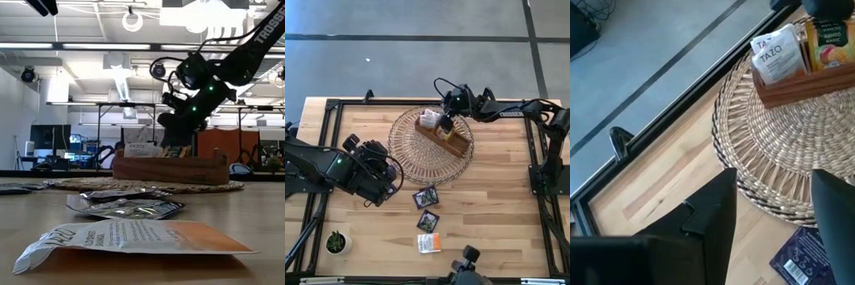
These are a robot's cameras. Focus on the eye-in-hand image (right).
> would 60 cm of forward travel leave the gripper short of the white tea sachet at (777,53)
no
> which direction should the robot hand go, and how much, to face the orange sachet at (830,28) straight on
right: 9.3 cm / up: 6.6 cm
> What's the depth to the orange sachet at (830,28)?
roughly 37.3 cm
